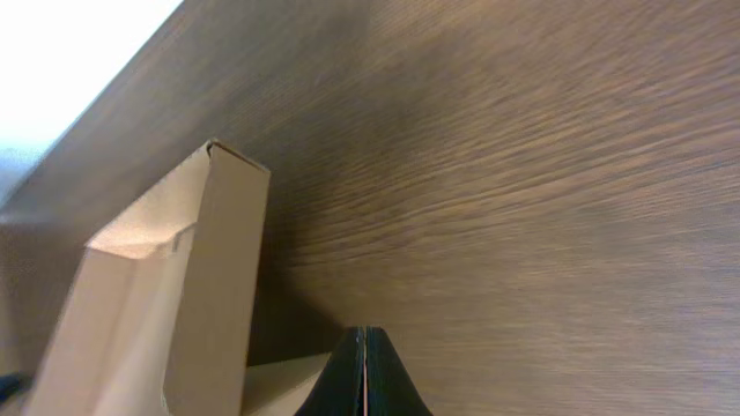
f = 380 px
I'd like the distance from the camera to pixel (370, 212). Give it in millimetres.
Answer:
235
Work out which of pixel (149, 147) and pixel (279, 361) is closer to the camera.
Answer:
pixel (279, 361)
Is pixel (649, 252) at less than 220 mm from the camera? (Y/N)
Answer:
Y
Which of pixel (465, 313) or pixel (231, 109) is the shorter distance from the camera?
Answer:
pixel (465, 313)
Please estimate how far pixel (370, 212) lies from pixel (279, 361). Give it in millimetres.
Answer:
150
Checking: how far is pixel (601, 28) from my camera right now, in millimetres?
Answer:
161
